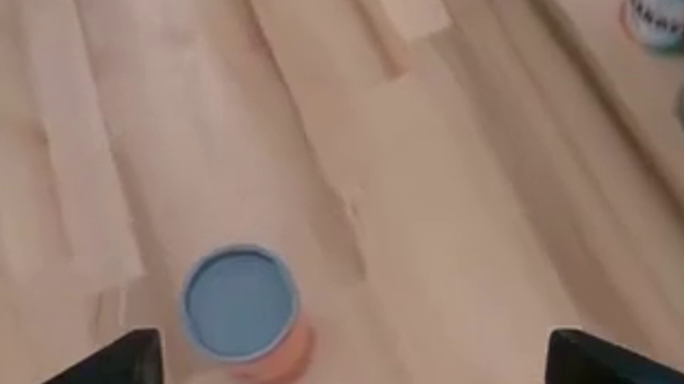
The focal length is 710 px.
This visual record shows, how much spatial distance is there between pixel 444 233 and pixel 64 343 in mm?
261

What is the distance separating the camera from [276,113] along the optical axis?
52.5cm

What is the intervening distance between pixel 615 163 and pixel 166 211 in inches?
12.07

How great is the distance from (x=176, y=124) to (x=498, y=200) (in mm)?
239

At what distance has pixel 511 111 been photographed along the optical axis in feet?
1.668

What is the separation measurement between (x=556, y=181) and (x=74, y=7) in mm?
411

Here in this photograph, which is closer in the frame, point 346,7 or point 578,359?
point 578,359

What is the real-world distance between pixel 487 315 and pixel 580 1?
0.221 m

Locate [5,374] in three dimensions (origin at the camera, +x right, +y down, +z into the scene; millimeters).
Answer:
(-222, 120, 449)

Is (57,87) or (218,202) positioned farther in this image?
(57,87)

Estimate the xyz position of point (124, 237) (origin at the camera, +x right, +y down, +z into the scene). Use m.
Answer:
(-0.152, 0.032, 0.488)

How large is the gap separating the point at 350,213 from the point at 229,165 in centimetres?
9.6

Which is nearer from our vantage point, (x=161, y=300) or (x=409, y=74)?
(x=161, y=300)

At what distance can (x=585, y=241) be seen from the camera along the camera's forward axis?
0.459 m

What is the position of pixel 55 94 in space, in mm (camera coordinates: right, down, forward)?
(-227, -77, 553)

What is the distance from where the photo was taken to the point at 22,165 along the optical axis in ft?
1.719

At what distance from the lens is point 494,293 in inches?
17.63

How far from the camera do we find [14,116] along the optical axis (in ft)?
1.794

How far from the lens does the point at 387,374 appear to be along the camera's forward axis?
0.429 meters

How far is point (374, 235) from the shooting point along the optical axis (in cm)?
47.3

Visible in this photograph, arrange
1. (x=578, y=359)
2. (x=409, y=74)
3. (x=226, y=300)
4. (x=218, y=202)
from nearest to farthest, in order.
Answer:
(x=578, y=359) < (x=226, y=300) < (x=218, y=202) < (x=409, y=74)

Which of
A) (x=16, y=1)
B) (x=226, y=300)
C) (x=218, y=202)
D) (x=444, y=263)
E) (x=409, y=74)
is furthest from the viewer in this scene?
(x=16, y=1)

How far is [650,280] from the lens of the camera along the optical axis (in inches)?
17.46
